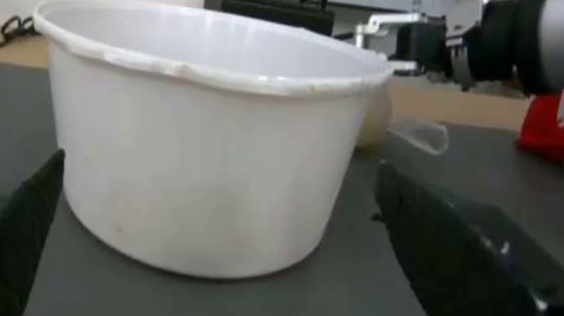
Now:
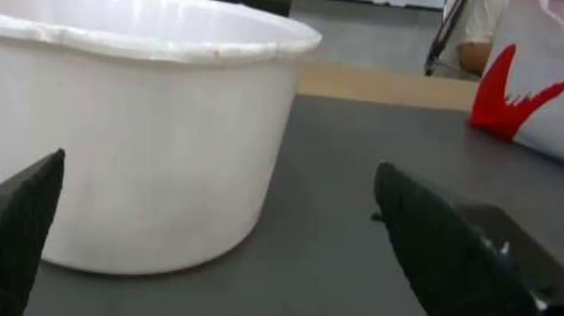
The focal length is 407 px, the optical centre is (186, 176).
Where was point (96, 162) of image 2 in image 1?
[195, 178]
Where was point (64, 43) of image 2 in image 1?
[184, 77]
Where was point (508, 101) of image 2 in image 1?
[561, 123]
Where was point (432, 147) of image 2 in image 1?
[482, 168]
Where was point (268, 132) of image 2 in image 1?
[343, 155]
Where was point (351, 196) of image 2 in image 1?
hidden
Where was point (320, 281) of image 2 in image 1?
[387, 294]
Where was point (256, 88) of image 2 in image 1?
[337, 117]
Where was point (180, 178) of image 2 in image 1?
[267, 196]
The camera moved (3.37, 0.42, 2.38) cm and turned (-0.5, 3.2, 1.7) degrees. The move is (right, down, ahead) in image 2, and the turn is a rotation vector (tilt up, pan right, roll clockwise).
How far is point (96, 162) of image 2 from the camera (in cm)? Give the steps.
Same point in image 1: (195, 178)
Lens distortion: small
With the camera's turn undone = (195, 178) rotated by (0.5, -3.2, -1.7) degrees = (172, 175)
Disparity in x = 172 - 96 = 76 px
Pixels from centre = 172 - 186 = -14 px
Depth = (focal length · move right - pixels from centre · move ahead) / disparity = (407 · 3.37 - (-14) · 2.38) / 76 = (1371.59 - (-33.32)) / 76 = 1404.91 / 76 = 18.5 cm
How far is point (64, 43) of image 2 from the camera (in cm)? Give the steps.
Same point in image 1: (184, 77)
Lens distortion: small, but non-square pixels can throw off triangulation
Depth by eye ≈ 15.6 cm
